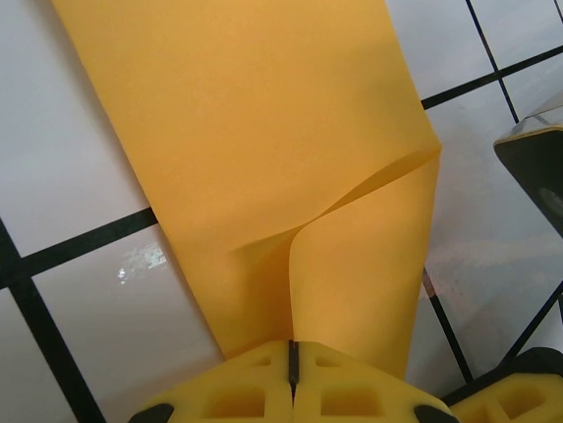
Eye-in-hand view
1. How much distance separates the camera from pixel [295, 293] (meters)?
0.099 meters
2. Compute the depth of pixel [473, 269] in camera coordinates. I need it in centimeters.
14.3 centimeters
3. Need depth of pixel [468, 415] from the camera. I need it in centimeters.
9.8 centimeters
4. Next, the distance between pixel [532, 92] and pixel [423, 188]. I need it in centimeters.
11.2 centimeters
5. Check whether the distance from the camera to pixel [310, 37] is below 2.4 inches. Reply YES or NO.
NO
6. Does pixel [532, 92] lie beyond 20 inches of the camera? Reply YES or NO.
NO
